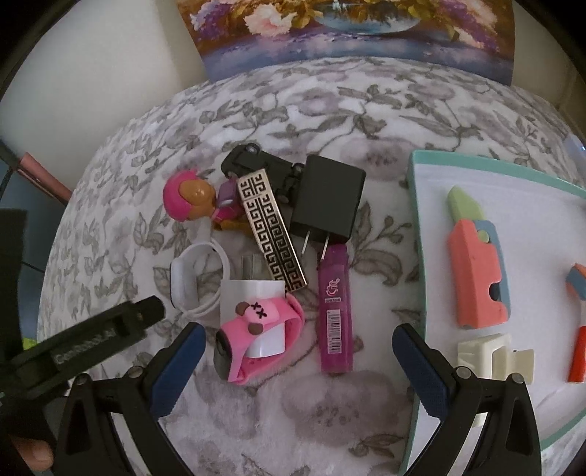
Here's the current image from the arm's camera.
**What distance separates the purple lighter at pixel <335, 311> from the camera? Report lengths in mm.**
128 mm

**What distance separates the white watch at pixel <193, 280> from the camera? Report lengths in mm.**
165 mm

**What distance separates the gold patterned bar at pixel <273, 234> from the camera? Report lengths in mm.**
135 mm

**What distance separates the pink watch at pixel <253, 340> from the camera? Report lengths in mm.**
97 mm

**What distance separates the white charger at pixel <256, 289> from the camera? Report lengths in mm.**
109 mm

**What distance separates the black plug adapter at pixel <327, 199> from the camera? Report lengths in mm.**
132 mm

